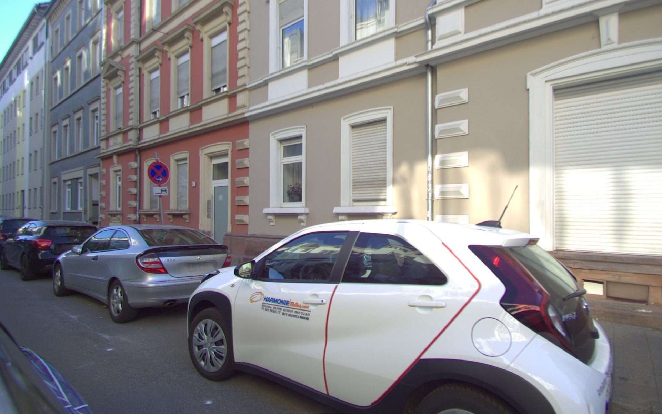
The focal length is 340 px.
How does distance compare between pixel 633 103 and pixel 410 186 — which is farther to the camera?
pixel 410 186

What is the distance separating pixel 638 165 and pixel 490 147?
1.86 meters

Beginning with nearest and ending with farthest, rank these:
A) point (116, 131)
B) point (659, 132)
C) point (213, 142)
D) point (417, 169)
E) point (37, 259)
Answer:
point (659, 132) < point (417, 169) < point (37, 259) < point (213, 142) < point (116, 131)

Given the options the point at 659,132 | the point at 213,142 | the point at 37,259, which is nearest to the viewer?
the point at 659,132

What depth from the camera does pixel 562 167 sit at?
5.24 m

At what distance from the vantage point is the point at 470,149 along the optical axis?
5801mm

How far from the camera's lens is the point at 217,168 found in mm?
11761

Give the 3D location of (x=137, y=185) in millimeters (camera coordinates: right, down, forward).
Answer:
(-7932, -830, 14446)

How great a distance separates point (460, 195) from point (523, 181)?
95 centimetres

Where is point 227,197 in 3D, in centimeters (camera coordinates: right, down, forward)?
(-301, -24, 1052)

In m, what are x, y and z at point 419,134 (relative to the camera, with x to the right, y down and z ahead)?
(1.80, -1.35, 6.65)

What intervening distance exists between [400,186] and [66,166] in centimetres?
2260

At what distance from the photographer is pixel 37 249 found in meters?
8.05

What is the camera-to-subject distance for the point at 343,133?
7785mm

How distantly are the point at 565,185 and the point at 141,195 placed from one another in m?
14.6

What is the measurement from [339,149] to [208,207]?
5.79m

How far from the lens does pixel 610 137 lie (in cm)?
487

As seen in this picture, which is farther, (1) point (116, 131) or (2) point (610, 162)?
(1) point (116, 131)

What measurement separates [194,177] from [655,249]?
1148 cm

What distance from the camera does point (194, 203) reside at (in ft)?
38.3

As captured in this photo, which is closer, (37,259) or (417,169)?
(417,169)

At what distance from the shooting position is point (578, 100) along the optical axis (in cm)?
514

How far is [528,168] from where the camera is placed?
528cm
